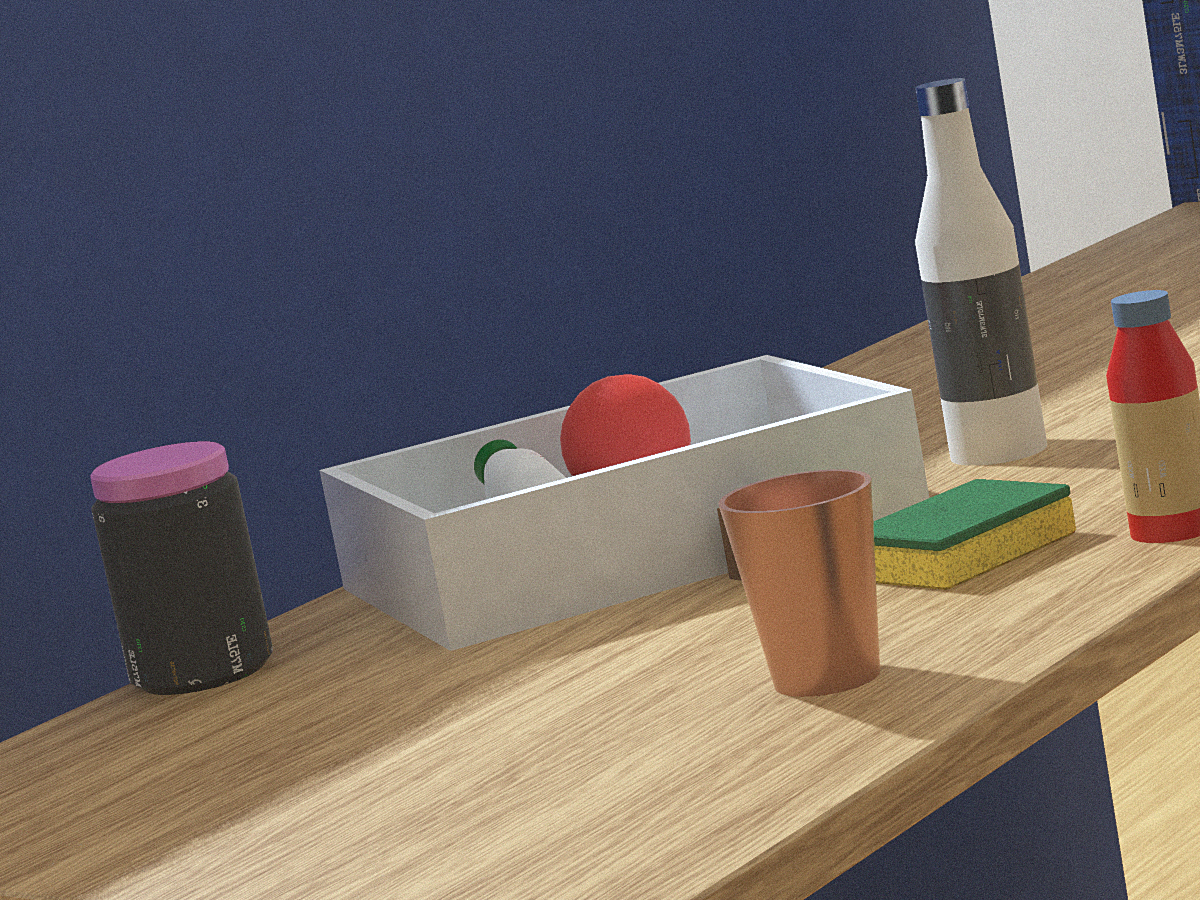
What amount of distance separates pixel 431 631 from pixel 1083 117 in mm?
2751

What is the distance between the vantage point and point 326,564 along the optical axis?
2.157 meters

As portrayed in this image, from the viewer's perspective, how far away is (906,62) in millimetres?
2714

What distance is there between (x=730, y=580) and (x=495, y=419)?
56.0 centimetres

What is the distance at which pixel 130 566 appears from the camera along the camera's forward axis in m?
1.722

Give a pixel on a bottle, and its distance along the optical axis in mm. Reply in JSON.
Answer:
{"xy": [973, 294], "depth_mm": 1896}

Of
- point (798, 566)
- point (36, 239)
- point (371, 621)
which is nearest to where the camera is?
point (798, 566)

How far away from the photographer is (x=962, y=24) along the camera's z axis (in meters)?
2.784

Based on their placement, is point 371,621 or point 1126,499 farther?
point 371,621

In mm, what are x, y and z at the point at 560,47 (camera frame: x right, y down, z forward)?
(-30, -301, 2355)

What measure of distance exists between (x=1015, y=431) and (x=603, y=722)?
1.548 ft

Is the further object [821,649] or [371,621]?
[371,621]

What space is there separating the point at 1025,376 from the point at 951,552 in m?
0.283

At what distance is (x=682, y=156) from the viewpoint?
8.102 feet

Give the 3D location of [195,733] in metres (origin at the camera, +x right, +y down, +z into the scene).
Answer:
(-0.212, 0.149, 1.656)

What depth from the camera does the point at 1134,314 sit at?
1657 mm

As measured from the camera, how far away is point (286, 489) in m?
2.128

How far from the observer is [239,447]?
2.094 m
